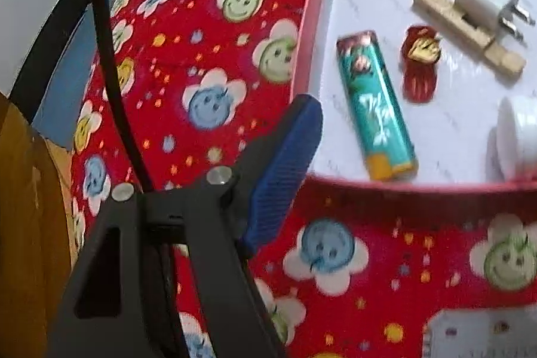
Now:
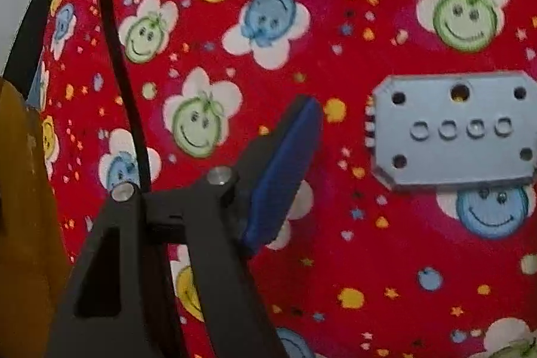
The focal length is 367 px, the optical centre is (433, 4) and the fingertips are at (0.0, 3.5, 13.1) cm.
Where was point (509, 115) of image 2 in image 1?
out of view
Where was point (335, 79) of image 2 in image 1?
[394, 309]
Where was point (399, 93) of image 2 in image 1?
[451, 328]
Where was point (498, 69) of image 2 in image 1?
[534, 303]
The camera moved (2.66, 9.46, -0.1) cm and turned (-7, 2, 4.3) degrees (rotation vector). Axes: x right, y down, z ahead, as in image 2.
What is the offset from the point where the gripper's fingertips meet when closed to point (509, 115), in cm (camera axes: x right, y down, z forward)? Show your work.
In image 1: out of view, so can't triangulate
Estimated depth ≈ 12.8 cm
Right of the camera ≈ 2.8 cm
Down from the camera ≈ 4.0 cm
Offset = (right, down, depth) − fingertips = (2.8, 4.0, 12.8) − (0.0, 3.5, 13.1) = (2.8, 0.5, -0.3) cm
Between the fingers? maybe
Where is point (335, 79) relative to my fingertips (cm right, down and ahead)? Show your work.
In image 1: (394, 309)
Lens distortion: too large to triangulate
Estimated depth ≈ 14.0 cm
Right of the camera ≈ -3.9 cm
Down from the camera ≈ 3.0 cm
Offset = (right, down, depth) − fingertips = (-3.9, 3.0, 14.0) − (0.0, 3.5, 13.1) = (-3.9, -0.5, 0.9) cm
Between the fingers? maybe
